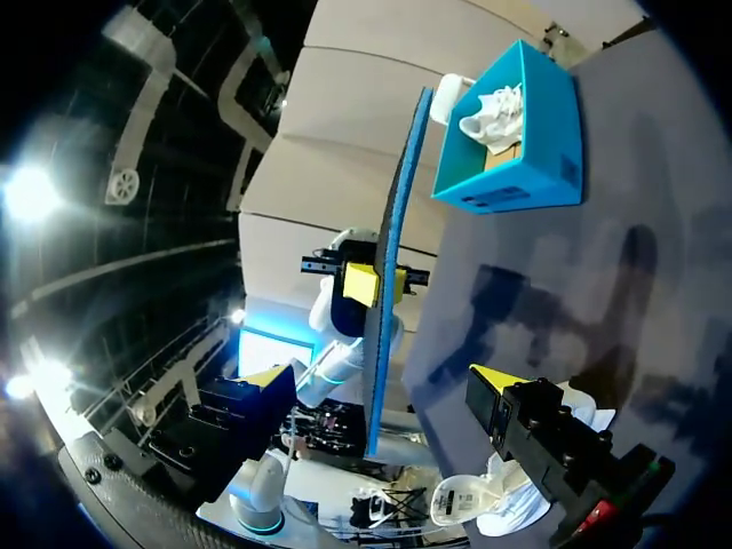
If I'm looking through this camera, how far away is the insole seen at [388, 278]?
12.3 centimetres
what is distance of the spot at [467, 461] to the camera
38.3 centimetres
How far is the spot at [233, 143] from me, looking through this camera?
335.0 centimetres
